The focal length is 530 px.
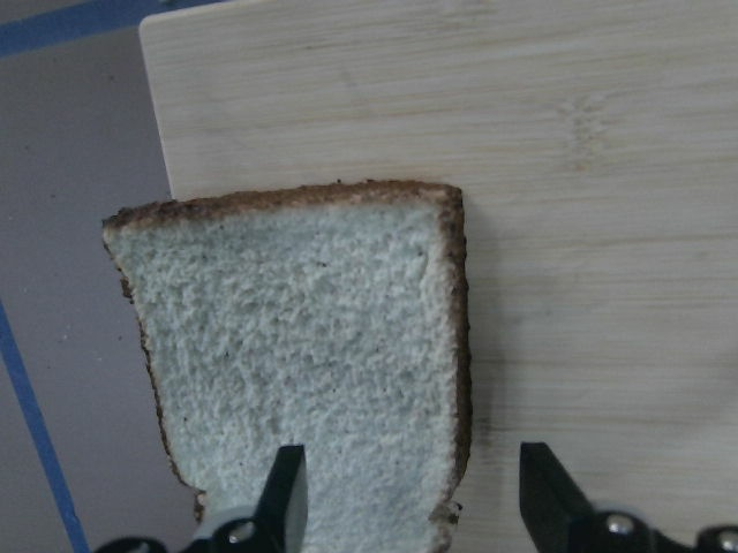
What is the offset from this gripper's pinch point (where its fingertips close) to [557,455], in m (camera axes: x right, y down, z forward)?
(0.048, -0.001, 0.013)

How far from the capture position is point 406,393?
16.1 centimetres

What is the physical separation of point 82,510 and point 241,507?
106 millimetres

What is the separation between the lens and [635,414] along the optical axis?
16.2 centimetres

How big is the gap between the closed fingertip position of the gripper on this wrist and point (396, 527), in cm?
3.1

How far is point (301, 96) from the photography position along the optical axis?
15.5 centimetres

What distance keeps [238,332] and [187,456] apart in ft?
0.179

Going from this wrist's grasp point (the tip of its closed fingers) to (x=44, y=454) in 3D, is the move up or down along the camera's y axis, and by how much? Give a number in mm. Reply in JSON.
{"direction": "down", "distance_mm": 20}

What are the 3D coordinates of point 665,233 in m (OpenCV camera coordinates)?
(0.079, -0.011, 0.144)

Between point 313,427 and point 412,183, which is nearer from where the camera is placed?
point 412,183

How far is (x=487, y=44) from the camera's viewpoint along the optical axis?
0.140m

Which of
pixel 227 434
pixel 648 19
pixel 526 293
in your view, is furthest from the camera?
pixel 227 434

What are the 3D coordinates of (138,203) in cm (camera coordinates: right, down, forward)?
(-8.2, -2.4, 18.5)

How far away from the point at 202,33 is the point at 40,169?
81 millimetres

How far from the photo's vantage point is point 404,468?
17.0 cm

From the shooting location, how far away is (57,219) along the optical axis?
19.3 cm

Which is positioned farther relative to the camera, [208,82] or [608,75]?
[208,82]

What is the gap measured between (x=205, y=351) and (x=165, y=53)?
93 mm

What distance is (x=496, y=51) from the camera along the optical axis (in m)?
0.140

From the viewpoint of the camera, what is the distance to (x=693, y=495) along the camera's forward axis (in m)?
0.166

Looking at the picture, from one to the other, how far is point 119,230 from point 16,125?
0.064 metres

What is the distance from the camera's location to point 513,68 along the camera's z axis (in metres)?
0.140

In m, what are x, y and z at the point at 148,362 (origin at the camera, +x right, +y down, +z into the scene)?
(-0.076, 0.030, 0.178)

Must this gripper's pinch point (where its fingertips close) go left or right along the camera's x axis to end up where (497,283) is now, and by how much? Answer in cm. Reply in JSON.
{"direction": "right", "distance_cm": 2.6}

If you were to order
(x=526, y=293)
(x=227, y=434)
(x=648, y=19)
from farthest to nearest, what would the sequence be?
1. (x=227, y=434)
2. (x=526, y=293)
3. (x=648, y=19)

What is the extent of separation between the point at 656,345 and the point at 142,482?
0.671 feet

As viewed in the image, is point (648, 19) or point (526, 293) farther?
point (526, 293)
